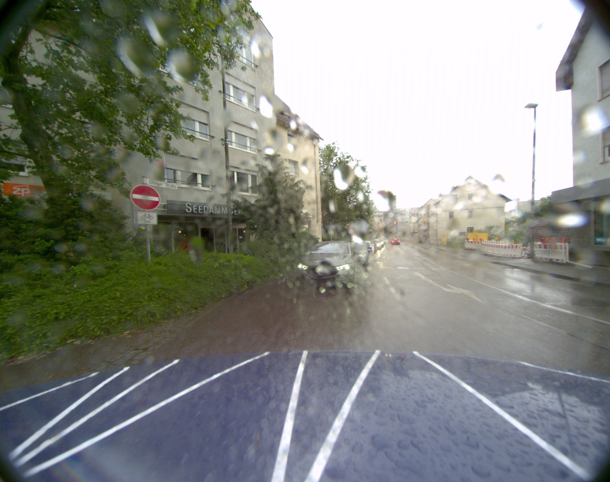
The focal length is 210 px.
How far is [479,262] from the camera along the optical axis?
23134mm

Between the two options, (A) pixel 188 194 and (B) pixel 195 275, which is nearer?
(B) pixel 195 275

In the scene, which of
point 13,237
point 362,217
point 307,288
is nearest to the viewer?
point 13,237

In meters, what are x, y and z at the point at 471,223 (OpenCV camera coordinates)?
(28.12, -3.35, 36.45)

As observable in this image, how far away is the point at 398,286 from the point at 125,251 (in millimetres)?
8188

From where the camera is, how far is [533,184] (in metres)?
13.9

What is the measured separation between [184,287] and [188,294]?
0.74ft

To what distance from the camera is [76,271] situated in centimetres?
419

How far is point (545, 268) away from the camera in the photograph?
10543mm

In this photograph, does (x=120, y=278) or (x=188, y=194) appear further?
(x=188, y=194)

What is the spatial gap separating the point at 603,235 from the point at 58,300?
18275mm

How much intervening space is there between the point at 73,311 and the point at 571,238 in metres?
18.9

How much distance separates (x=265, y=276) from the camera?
7.59 metres

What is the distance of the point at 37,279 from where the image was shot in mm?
4348

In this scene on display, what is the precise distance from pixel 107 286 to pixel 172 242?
356 inches

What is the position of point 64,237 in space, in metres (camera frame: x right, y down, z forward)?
(-5.13, -0.12, 4.53)

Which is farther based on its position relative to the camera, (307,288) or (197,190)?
(197,190)

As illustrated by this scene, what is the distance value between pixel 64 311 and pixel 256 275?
4.38m

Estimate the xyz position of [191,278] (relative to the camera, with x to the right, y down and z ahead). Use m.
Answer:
(-2.75, 0.84, 5.15)

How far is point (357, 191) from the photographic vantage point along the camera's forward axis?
30632mm

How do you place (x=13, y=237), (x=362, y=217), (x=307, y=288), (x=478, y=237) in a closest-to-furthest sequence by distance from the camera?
(x=13, y=237)
(x=307, y=288)
(x=478, y=237)
(x=362, y=217)

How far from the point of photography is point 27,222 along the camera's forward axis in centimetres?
423

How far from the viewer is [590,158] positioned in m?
9.98
